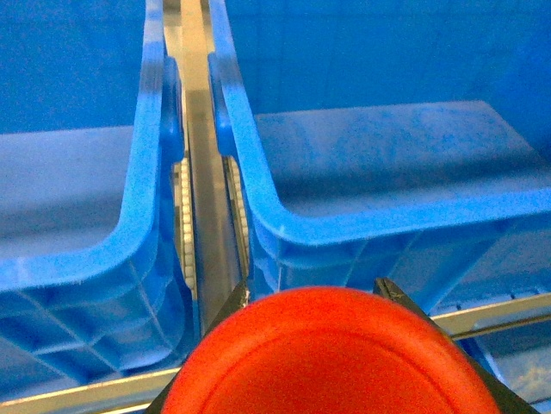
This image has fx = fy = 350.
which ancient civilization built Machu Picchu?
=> The Inca built Machu Picchu in the 15th century.
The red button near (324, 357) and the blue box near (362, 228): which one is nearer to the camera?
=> The red button, it seems.
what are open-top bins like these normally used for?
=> They're normally used for storing and sorting parts or goods.
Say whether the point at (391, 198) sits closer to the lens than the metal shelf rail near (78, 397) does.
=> No.
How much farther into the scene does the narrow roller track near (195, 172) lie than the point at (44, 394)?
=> I'd say 14.5 centimetres.
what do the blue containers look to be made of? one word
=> Plastic
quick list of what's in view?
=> blue bins, metal rails, red rounded object
